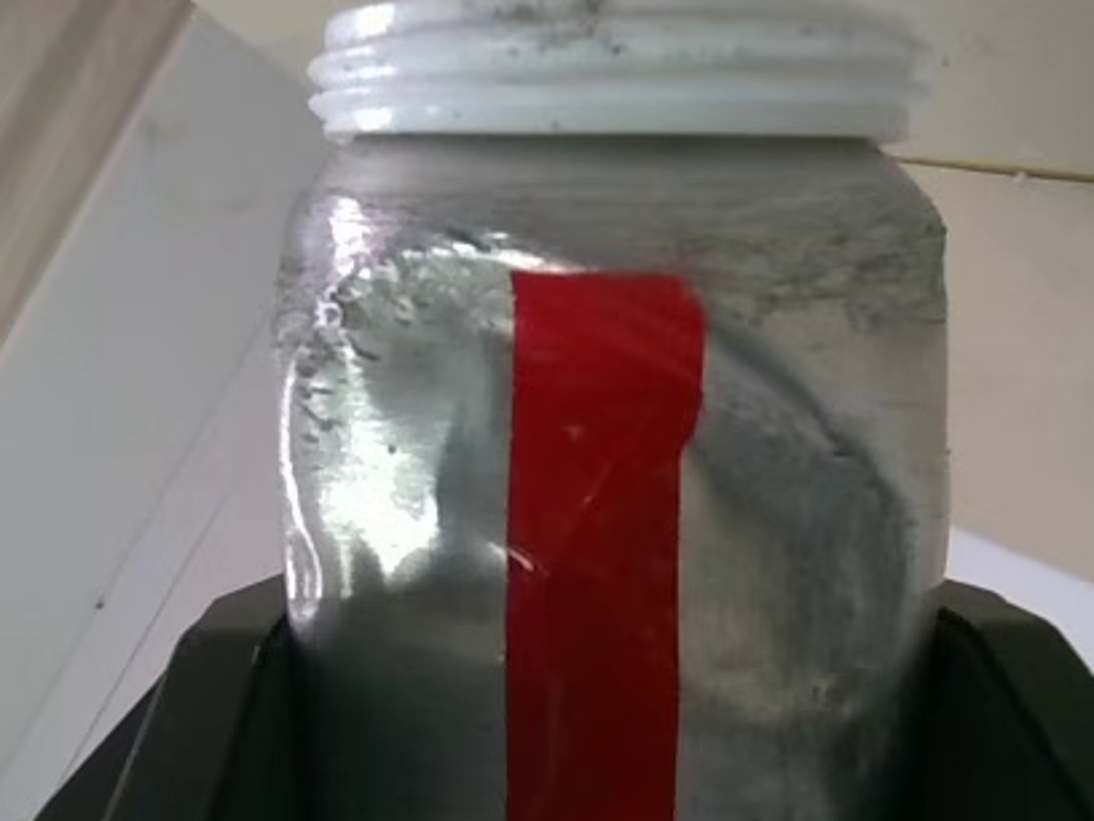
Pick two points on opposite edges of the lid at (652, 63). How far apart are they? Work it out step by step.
Physical size ~ 3.9 cm
Endpoints: (315, 60), (913, 66)
Apparent size = sqrt((913 - 315)**2 + (66 - 60)**2) = 598 px
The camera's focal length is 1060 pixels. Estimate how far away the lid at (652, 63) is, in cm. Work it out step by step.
Distance = focal length * physical size / apparent size = 1060 * 3.9 / 598 = 6.9 cm
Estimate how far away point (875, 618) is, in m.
0.071
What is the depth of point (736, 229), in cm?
6.3
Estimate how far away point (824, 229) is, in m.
0.064
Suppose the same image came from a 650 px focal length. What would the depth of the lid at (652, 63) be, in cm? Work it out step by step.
Distance = focal length * physical size / apparent size = 650 * 3.9 / 598 = 4.2 cm
